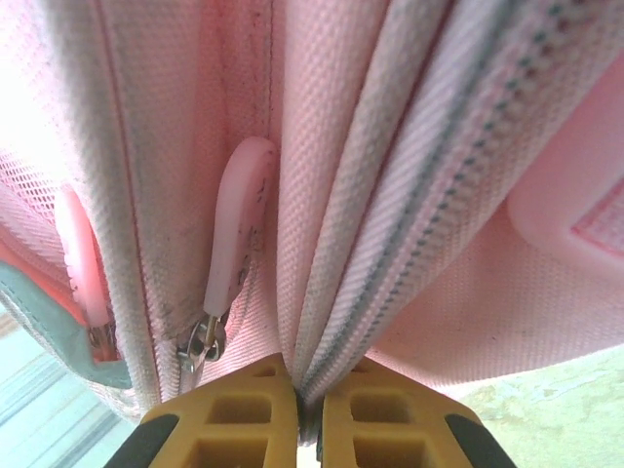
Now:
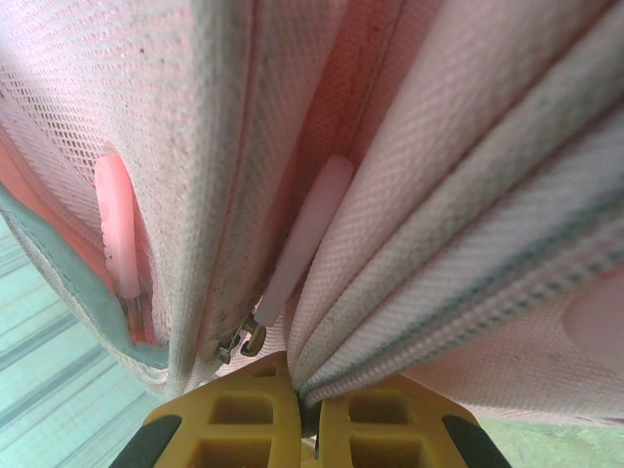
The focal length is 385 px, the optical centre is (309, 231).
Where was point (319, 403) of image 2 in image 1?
on the gripper
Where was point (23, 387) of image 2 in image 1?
out of view
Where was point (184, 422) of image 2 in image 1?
on the gripper
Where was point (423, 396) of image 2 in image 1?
on the gripper
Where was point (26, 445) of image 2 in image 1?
out of view
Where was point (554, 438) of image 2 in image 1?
[497, 421]
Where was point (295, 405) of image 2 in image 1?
on the gripper
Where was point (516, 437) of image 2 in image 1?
hidden
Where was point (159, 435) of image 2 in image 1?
on the gripper
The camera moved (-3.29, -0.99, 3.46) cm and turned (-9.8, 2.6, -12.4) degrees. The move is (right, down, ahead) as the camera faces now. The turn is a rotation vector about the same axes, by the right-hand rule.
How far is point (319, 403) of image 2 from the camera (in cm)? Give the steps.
In image 1: it moves with the camera, so can't triangulate
Depth by eye ≈ 6.9 cm
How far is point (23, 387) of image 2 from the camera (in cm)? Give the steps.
In image 1: out of view, so can't triangulate
Depth by eye ≈ 55.4 cm
